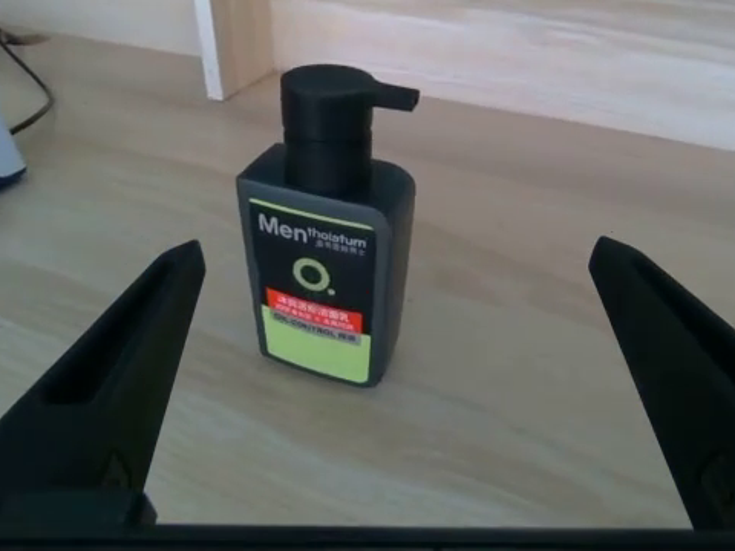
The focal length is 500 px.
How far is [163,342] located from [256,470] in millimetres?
127

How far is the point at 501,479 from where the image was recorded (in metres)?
0.203

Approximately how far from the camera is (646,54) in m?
0.400

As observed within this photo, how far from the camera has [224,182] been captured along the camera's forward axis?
14.58 inches

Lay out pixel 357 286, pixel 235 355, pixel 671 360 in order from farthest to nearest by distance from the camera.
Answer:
pixel 235 355, pixel 357 286, pixel 671 360

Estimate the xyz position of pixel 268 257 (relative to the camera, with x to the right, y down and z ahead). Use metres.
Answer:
(-0.039, -0.007, 0.198)

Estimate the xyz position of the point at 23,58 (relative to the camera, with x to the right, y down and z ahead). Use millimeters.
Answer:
(-390, -247, 563)

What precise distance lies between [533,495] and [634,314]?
0.130 metres

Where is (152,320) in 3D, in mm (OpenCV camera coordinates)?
(-40, 8, 92)

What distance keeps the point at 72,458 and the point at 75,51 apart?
0.671 metres

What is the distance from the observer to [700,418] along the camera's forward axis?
79 mm

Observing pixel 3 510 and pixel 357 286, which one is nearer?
pixel 3 510

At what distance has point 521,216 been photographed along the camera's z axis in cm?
34.8

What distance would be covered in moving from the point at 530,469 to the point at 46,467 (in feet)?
0.616

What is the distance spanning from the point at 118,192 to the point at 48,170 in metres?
0.071

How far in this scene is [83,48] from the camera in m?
0.593

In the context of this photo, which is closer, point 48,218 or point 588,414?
point 588,414

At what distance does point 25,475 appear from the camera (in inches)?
2.52

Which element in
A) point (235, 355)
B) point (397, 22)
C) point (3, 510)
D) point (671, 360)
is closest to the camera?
point (3, 510)

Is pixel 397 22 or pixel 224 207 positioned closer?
pixel 224 207

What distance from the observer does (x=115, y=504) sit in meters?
0.062

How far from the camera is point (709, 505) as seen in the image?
0.078 m

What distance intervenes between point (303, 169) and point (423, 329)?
126 mm
